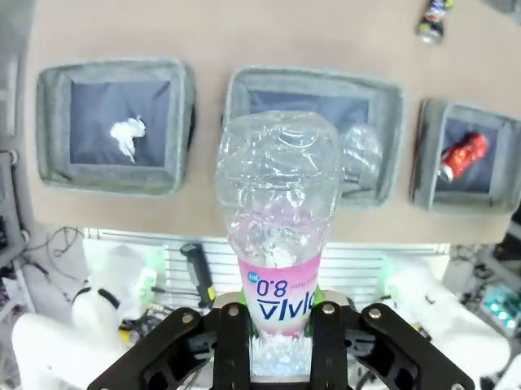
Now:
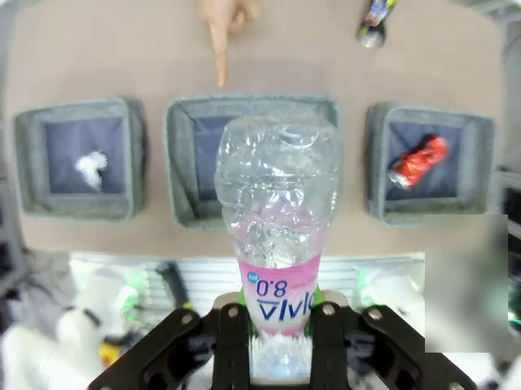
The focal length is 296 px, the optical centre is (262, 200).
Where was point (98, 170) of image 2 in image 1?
[134, 139]
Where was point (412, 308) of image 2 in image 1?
[440, 297]
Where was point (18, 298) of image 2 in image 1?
[12, 276]
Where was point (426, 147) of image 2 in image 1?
[469, 143]
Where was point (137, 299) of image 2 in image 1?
[156, 281]
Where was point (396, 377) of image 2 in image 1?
on the gripper
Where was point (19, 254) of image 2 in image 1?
[17, 230]
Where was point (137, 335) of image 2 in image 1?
[153, 320]
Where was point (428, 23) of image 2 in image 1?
[476, 27]
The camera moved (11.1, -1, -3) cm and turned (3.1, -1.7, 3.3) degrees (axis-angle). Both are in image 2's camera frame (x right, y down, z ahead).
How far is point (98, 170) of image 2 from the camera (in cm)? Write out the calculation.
Match in image 1: (134, 139)
Lens distortion: too large to triangulate
Estimated depth ~ 53.4 cm
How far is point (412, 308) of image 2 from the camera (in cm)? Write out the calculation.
Match in image 1: (440, 297)
Lens distortion: too large to triangulate
Estimated depth ~ 61.4 cm
